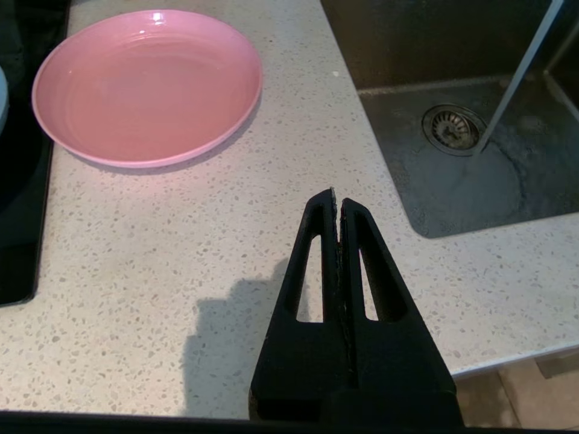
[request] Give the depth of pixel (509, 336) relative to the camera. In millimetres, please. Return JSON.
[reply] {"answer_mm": 273}
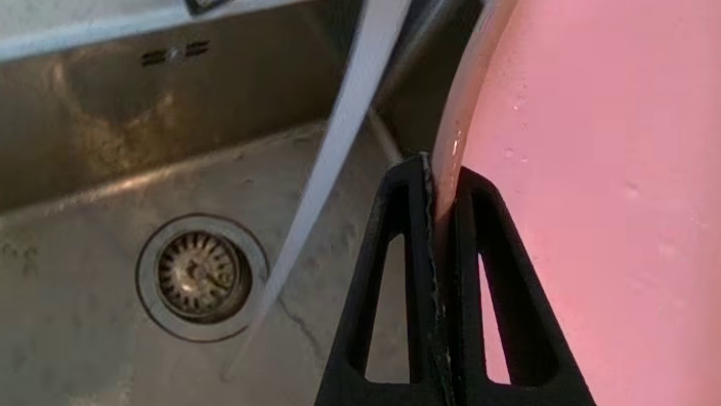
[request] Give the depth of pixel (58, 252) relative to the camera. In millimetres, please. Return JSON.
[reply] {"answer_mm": 560}
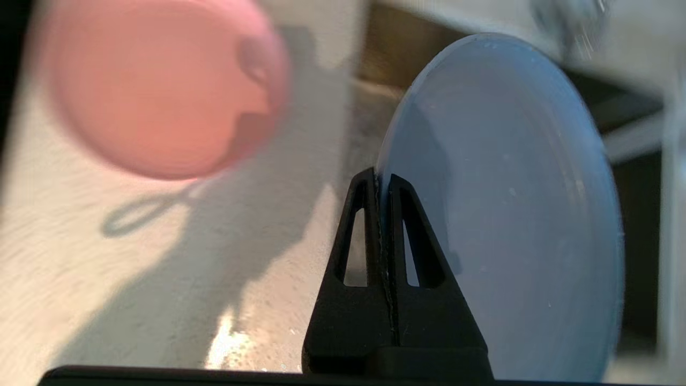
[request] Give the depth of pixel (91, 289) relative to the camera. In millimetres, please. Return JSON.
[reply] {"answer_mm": 293}
